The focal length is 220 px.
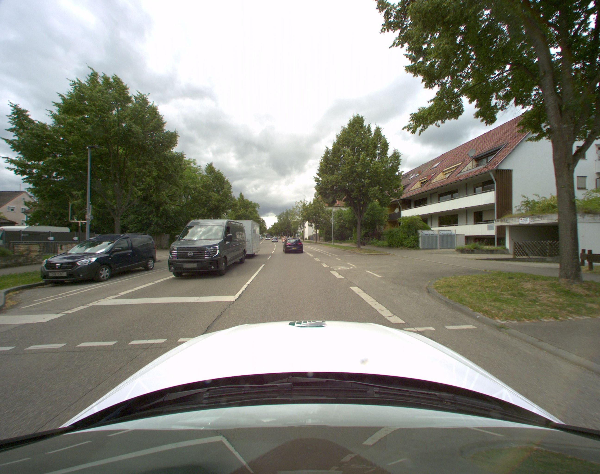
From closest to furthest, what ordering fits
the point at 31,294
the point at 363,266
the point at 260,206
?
1. the point at 31,294
2. the point at 363,266
3. the point at 260,206

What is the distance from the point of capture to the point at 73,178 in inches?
500

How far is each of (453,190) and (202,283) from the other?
28.2 metres

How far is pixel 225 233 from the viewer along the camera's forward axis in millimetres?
10969

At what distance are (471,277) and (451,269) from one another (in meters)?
2.77

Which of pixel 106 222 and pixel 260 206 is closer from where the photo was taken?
pixel 106 222

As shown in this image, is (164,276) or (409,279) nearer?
(409,279)

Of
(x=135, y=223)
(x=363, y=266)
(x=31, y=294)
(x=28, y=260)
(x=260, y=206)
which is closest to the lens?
(x=31, y=294)

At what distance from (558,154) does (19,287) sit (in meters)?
15.7

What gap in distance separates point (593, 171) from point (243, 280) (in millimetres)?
31492

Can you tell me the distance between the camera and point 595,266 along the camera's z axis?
27.4ft

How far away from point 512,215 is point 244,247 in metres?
19.0

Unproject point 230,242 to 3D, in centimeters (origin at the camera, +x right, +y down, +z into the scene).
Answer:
(-342, 30, 1039)

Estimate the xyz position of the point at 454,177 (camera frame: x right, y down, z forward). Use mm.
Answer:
(15863, -6031, 23752)

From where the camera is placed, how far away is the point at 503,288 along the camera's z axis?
5.57 meters

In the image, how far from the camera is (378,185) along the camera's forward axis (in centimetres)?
1962

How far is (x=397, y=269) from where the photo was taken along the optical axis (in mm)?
9681

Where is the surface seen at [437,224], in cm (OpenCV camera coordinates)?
(1680, -139, 2823)

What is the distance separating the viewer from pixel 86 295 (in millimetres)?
6403

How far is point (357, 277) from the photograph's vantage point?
27.0 ft

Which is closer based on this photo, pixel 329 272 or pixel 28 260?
pixel 329 272

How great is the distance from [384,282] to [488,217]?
21092 millimetres

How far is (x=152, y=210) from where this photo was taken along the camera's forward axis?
28113 mm
